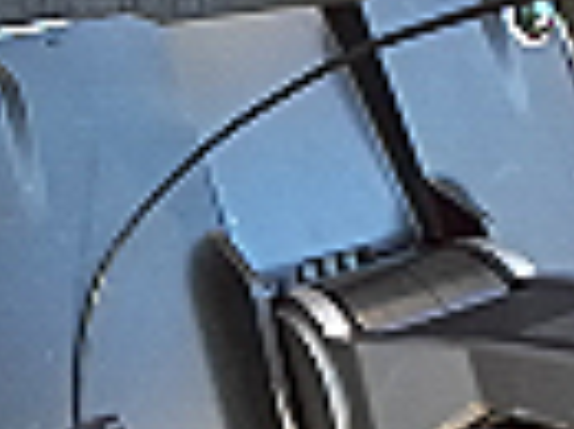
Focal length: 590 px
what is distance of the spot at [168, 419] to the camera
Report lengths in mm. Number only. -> 416
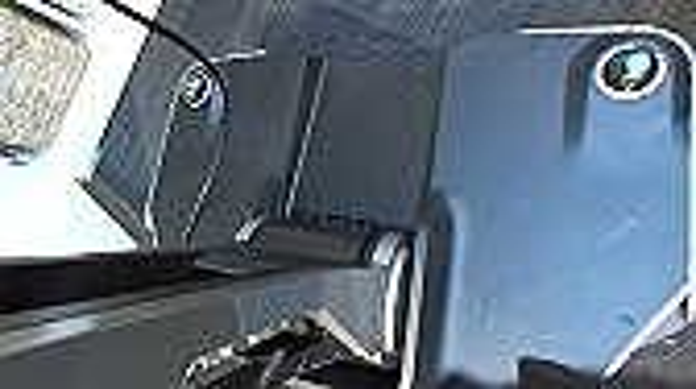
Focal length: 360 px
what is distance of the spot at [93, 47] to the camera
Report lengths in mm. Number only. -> 913
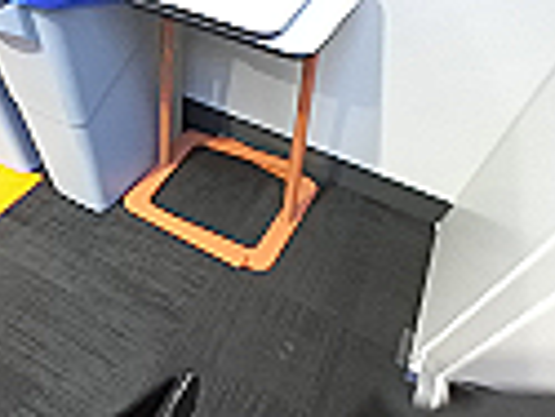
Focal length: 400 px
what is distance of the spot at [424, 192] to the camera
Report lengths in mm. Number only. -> 1296
